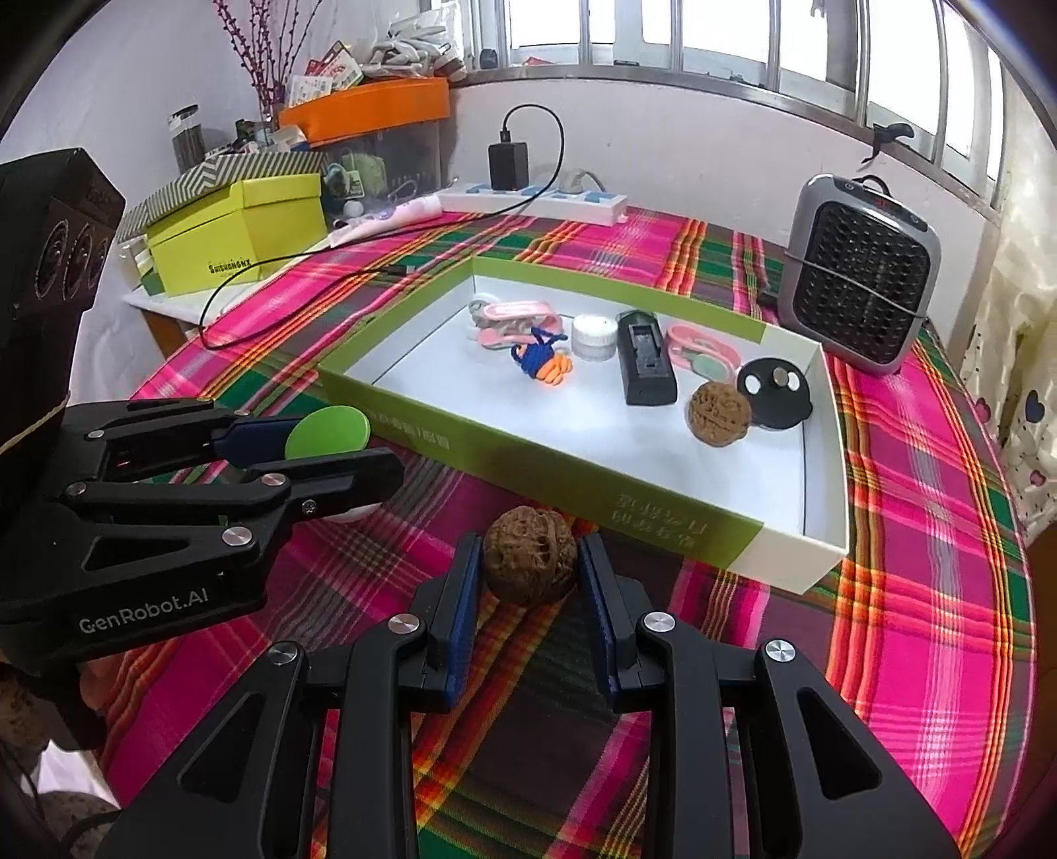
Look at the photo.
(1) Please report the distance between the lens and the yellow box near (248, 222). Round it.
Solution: 13 inches
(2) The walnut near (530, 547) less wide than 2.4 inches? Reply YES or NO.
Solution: YES
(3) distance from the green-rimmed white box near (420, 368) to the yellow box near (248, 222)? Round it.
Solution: 13 inches
